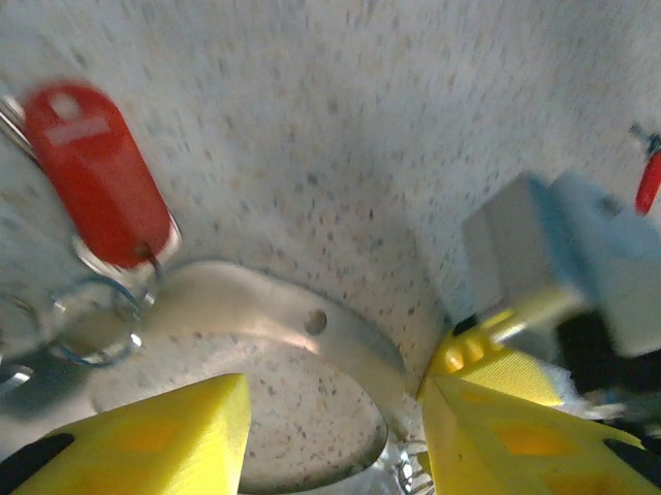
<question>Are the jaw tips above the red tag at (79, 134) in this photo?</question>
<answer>no</answer>
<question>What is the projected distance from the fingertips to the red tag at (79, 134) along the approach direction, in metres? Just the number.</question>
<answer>0.033</answer>
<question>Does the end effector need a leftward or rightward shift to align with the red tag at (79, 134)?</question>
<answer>left</answer>
